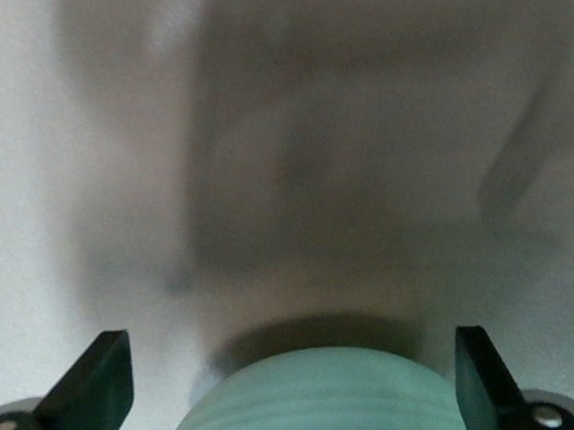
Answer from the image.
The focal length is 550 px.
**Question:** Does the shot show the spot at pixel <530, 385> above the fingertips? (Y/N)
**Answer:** N.

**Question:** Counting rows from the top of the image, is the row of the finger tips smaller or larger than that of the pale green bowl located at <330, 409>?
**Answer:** Smaller.

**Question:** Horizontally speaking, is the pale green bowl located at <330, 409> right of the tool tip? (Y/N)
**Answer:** Y.

